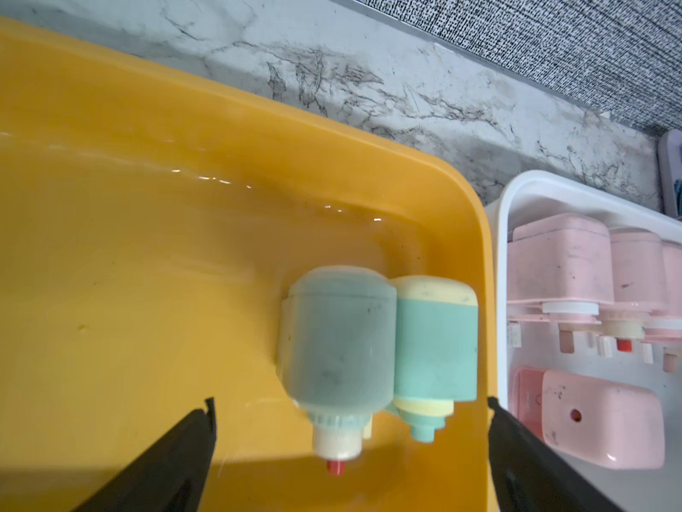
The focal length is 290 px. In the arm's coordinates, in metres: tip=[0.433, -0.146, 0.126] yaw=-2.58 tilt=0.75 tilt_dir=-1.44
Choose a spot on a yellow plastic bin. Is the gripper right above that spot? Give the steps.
Yellow plastic bin: at (102, 288)
Going straight down, the gripper lands at: (318, 399)
Offset right in the picture ≈ -0.111 m
Offset up in the picture ≈ 0.050 m
Picture right, in the arm's axes = (cos(yaw), sin(yaw)) = (cos(-2.58), sin(-2.58)) = (-0.846, -0.533)
Picture up, in the arm's axes = (-sin(yaw), cos(yaw)) = (0.533, -0.846)
Move = offset right × picture right + offset up × picture up = -0.111 × (-0.846, -0.533) + 0.050 × (0.533, -0.846) = (0.121, 0.017) m
Target = tip + move = (0.433, -0.146) + (0.121, 0.017) = (0.554, -0.129) m
Length of the move = √(0.121² + 0.017²) = 0.122 m
Lined up (within 0.02 m)? 0.122 ≥ 0.02, so no
